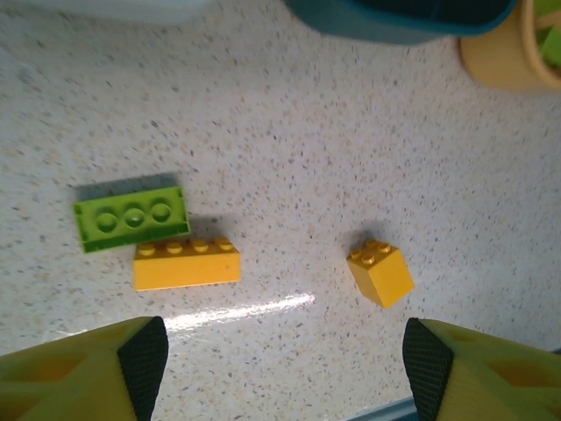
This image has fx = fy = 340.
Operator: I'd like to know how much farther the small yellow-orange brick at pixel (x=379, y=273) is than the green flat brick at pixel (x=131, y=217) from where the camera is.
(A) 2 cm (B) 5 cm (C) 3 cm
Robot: (B) 5 cm
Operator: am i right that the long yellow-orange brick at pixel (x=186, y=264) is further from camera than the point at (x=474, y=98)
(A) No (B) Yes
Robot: (A) No
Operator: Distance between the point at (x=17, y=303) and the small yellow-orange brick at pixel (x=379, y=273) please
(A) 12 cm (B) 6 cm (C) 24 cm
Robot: (C) 24 cm
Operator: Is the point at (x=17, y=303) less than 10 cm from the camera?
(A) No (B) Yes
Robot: (A) No
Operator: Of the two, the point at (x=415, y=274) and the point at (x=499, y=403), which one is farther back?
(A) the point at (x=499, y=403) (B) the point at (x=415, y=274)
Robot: (B) the point at (x=415, y=274)
